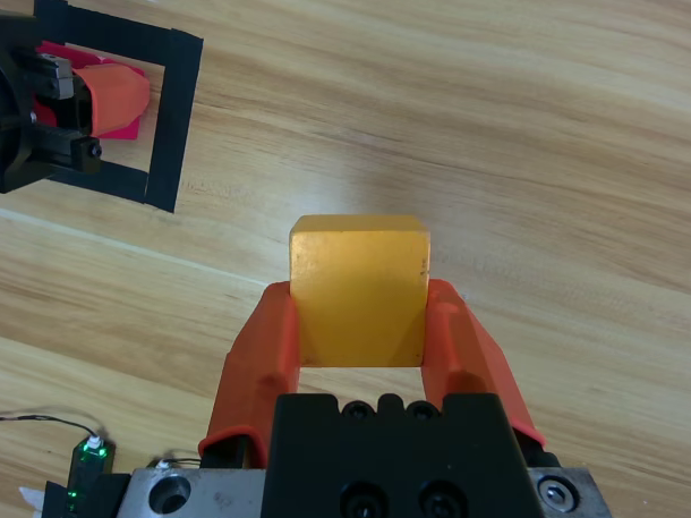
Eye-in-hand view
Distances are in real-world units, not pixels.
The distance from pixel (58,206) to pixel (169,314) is 9.8 cm.
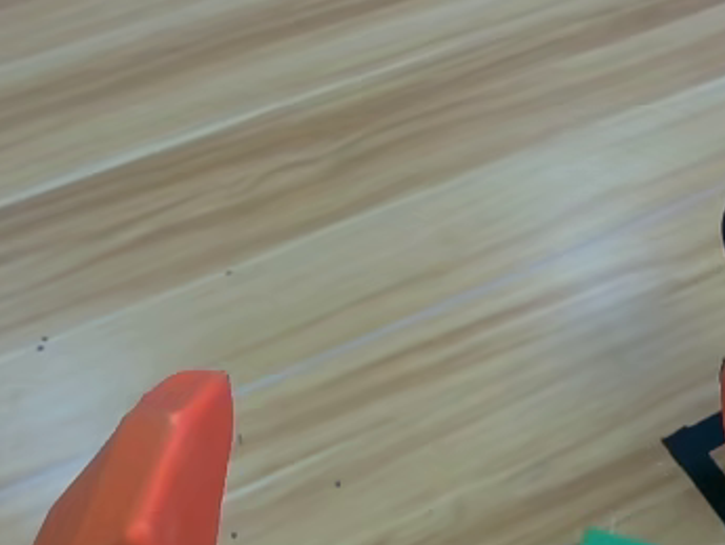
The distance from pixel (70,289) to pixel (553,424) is 35.3 cm.
